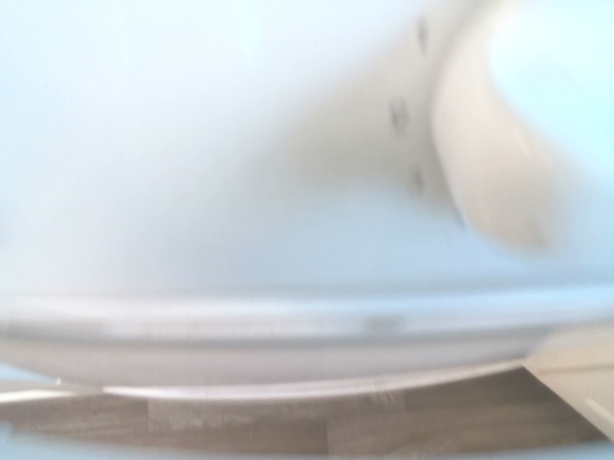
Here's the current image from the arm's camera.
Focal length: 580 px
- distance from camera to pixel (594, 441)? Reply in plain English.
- From the viewpoint of this photo, pixel (594, 441) is 97.4 cm away.
